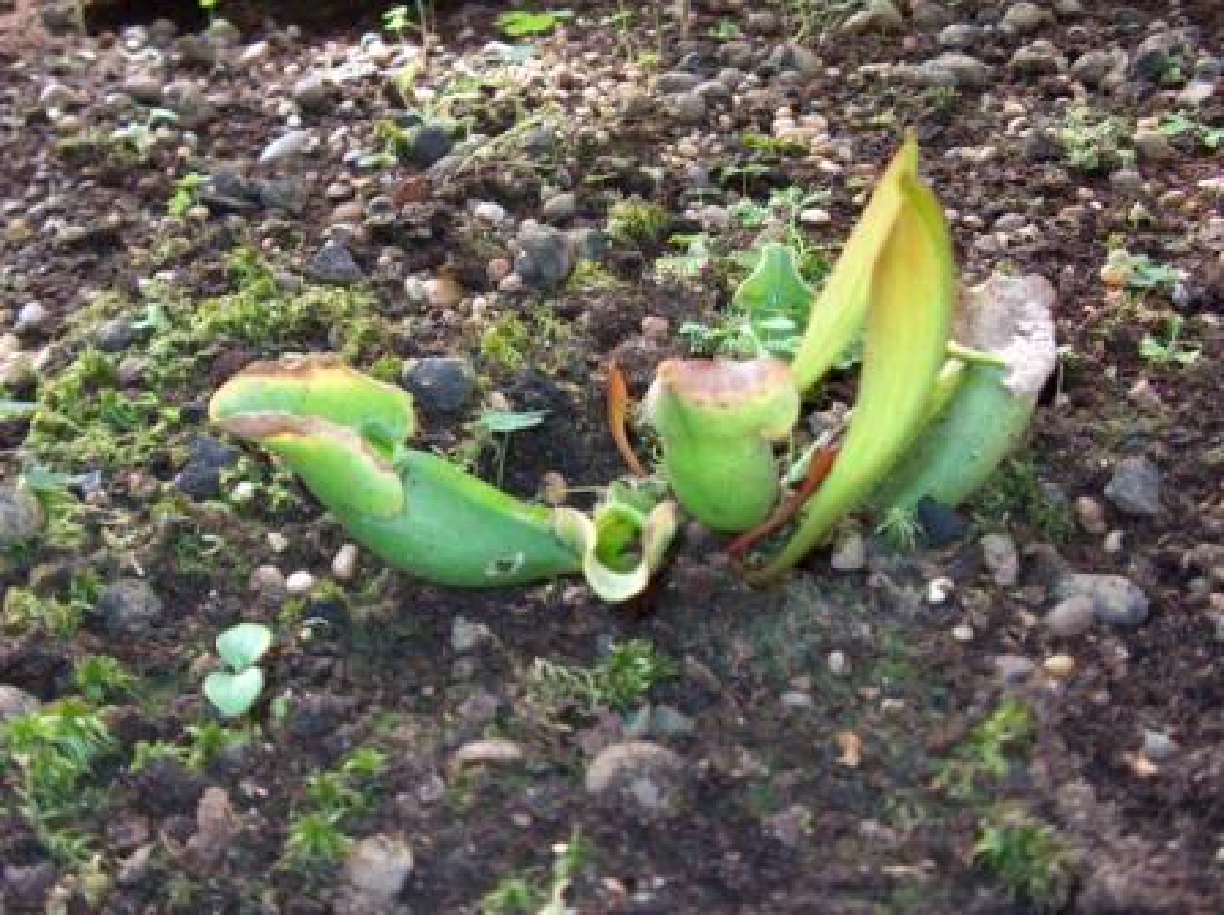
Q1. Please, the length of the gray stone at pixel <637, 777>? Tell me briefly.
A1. That's around 0.018 metres.

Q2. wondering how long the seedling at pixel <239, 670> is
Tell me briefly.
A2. Looks like 0.019 metres.

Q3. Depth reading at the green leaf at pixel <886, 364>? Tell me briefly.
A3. 0.528 metres from the camera.

